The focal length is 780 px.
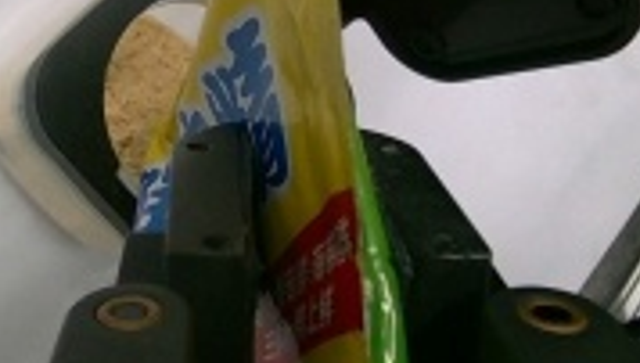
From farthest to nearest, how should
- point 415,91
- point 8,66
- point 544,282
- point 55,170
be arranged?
point 544,282 → point 415,91 → point 8,66 → point 55,170

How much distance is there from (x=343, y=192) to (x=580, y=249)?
0.336 meters

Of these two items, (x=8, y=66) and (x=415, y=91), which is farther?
(x=415, y=91)

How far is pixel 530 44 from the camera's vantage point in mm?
185

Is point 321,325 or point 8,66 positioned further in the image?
point 8,66

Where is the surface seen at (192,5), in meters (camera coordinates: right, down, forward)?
(-0.035, -0.048, 0.210)

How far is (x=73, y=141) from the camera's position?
17.7 centimetres

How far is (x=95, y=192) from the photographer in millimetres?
180

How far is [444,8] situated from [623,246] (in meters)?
1.428

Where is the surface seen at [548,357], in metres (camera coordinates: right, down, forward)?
(0.020, 0.016, 0.072)

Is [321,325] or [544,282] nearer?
[321,325]

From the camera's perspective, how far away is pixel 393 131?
332 millimetres

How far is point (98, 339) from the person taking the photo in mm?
69

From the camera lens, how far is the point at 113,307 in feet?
0.245

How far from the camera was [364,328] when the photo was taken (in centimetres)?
8.1

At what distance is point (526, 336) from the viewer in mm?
75

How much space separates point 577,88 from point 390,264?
0.333 metres

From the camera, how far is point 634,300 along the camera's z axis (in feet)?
4.917

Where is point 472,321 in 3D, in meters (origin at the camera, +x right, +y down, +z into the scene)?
(0.016, 0.015, 0.086)

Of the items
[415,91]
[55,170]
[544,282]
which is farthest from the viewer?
[544,282]

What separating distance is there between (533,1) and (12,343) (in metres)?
0.186

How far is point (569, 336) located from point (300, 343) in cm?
3.1

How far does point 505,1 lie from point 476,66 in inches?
0.88
